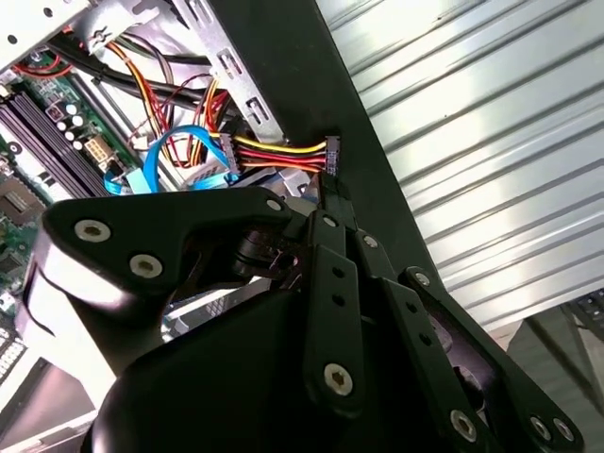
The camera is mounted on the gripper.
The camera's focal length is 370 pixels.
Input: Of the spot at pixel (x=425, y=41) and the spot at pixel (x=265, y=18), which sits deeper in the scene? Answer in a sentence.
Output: Ranking the spot at pixel (x=425, y=41) and the spot at pixel (x=265, y=18) by depth, the farther comes out as the spot at pixel (x=425, y=41).
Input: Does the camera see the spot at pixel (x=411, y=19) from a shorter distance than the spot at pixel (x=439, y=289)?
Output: no
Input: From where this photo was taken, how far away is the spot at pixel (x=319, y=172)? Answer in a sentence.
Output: From the lens, the spot at pixel (x=319, y=172) is about 15.9 cm away.
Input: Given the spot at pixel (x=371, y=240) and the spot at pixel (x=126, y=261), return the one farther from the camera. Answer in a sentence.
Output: Comparing the spot at pixel (x=371, y=240) with the spot at pixel (x=126, y=261), the object at greater depth is the spot at pixel (x=371, y=240).
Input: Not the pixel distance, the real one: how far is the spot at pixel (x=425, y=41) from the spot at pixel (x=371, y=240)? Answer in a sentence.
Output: From the spot at pixel (x=425, y=41) to the spot at pixel (x=371, y=240) it is 25.2 cm.
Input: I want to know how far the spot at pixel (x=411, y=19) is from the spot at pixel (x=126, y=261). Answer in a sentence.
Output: The direct distance between the spot at pixel (x=411, y=19) and the spot at pixel (x=126, y=261) works out to 31.2 cm.
